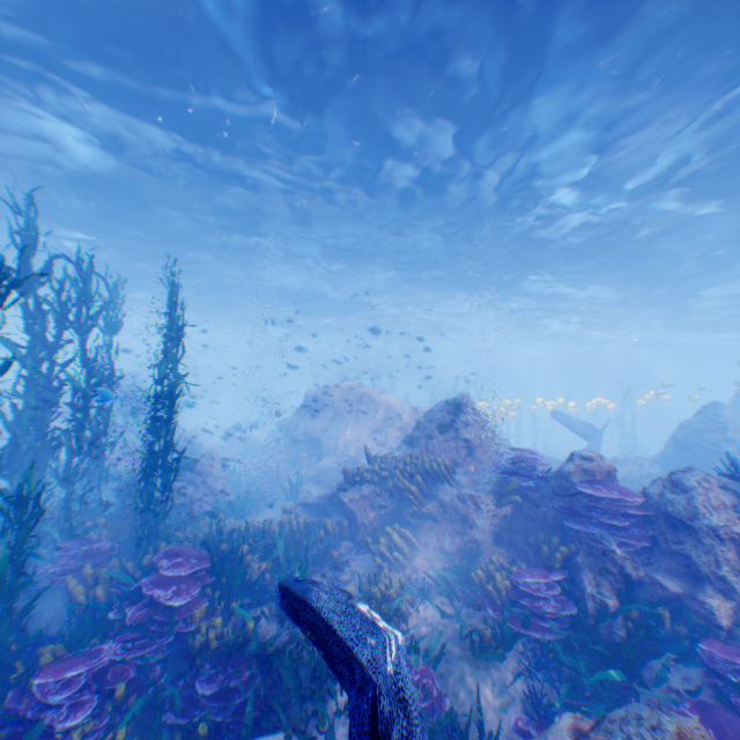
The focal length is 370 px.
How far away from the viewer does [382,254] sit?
20.8m

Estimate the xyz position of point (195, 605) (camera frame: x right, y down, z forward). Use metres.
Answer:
(-2.83, 3.83, 6.02)

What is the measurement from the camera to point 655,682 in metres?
5.09

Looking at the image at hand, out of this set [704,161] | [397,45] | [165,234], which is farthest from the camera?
[165,234]

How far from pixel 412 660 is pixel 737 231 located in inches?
869

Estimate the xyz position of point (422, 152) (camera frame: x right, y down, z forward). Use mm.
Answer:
(1747, -7239, 12289)

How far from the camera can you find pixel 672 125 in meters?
10.8

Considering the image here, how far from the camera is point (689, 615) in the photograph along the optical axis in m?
5.34

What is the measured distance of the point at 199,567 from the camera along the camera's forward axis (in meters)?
6.78

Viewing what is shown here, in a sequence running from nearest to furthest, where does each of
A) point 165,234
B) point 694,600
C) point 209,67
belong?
point 694,600 < point 209,67 < point 165,234

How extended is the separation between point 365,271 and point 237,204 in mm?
9205

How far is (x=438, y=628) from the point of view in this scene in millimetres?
6113

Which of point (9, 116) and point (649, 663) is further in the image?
point (9, 116)

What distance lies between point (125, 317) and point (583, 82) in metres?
44.0

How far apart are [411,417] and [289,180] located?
12.1 m

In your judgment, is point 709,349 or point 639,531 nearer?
point 639,531

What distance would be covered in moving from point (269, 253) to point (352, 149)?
33.8 ft

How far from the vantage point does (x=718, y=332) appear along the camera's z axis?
35.8 meters

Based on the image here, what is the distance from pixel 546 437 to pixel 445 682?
1873 inches

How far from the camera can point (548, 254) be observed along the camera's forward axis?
19.9 m

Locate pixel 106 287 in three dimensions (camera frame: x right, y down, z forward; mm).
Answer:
(-8065, -2535, 11344)

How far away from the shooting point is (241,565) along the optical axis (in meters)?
6.68

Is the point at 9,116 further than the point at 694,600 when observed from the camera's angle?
Yes
